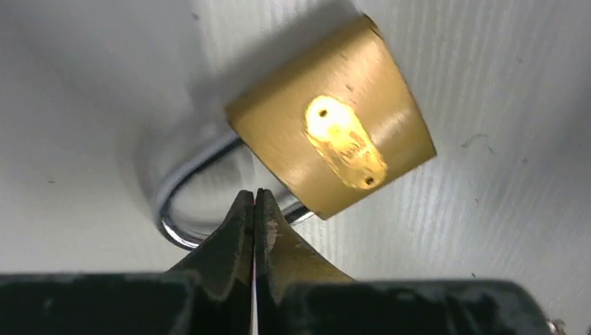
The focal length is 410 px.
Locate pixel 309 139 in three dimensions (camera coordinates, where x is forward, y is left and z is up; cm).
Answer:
(12.1, -0.4, 0.8)

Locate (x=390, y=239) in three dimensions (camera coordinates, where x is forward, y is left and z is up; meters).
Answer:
(0.204, -0.045, -0.034)

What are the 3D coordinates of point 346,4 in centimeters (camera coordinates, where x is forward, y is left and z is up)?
(12.2, -1.5, 4.9)

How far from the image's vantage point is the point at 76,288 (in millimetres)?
32

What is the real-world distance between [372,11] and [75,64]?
0.090 metres

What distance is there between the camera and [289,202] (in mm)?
166

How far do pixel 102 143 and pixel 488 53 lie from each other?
13.5 cm

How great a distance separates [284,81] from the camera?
113mm

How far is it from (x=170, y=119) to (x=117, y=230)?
0.181ft

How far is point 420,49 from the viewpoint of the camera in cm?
13.9

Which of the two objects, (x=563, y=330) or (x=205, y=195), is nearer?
(x=205, y=195)

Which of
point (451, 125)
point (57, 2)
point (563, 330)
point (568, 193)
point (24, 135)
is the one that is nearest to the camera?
point (57, 2)

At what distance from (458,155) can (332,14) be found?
8.8cm

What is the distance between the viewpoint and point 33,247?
0.498 feet

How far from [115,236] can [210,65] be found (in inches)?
3.23

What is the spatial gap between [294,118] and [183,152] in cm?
4.7

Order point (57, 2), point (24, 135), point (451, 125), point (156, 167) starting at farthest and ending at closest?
1. point (451, 125)
2. point (156, 167)
3. point (24, 135)
4. point (57, 2)

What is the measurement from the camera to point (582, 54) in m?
0.159

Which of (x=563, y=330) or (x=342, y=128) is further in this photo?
(x=563, y=330)

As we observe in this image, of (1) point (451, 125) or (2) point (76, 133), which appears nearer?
(2) point (76, 133)

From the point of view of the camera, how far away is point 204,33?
116 mm

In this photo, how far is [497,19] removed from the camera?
14.0 cm

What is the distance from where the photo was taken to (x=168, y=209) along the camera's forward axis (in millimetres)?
155
